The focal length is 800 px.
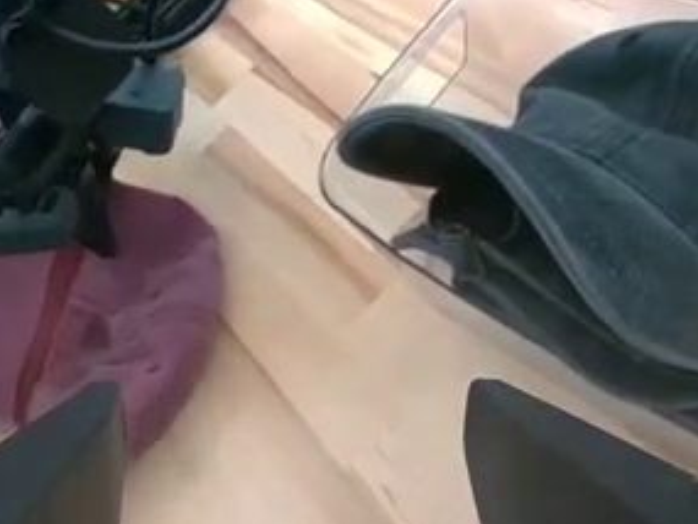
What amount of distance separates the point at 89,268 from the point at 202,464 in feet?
0.51

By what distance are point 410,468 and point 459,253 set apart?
6.09 inches

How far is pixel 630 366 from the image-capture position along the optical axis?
0.28 meters

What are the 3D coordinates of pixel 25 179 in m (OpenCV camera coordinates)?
(-0.174, -0.044, 0.408)

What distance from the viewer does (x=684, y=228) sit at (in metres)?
0.28

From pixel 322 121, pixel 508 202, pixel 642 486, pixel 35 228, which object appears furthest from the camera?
pixel 322 121

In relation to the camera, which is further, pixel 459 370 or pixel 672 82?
pixel 459 370

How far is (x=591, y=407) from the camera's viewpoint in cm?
38.3

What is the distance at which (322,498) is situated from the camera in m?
0.41

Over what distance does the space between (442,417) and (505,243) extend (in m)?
0.15

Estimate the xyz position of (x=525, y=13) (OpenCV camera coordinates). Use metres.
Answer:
(0.107, -0.155, 0.522)

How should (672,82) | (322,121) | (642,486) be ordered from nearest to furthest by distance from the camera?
(642,486) < (672,82) < (322,121)

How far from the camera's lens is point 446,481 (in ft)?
1.29

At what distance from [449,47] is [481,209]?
279 millimetres

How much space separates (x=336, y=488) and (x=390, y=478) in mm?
29

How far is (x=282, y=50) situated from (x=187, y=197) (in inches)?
5.34

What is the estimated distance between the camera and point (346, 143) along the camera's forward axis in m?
0.30

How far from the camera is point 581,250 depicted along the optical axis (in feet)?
0.78

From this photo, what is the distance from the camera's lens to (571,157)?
0.928ft

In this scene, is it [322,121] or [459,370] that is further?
[322,121]

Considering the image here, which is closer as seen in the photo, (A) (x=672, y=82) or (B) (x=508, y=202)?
(B) (x=508, y=202)

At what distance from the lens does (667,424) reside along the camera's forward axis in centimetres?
36.8

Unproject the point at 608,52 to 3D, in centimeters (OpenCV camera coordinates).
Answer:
(10.6, -8.7, 35.3)
